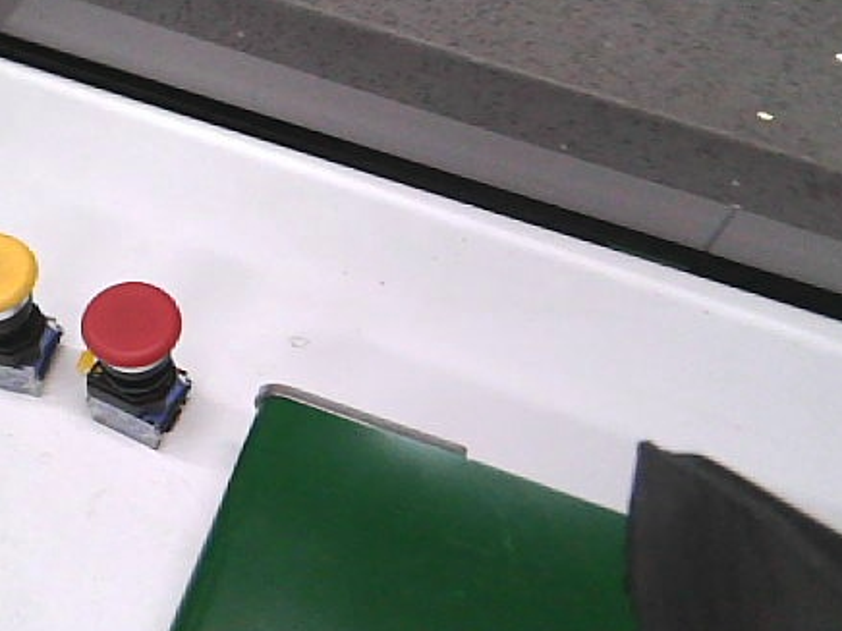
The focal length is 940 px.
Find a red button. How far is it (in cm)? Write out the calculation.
Pixel: (134, 323)
Edges: (82, 325), (180, 325)
Apparent span = 180 - 82 = 98 px
Actual span ≈ 3.7 cm
Depth = focal length × actual span / apparent span = 940 × 3.7 / 98 = 35.5 cm
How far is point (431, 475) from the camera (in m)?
0.343
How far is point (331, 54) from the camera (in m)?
0.463
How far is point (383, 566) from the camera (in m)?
0.323
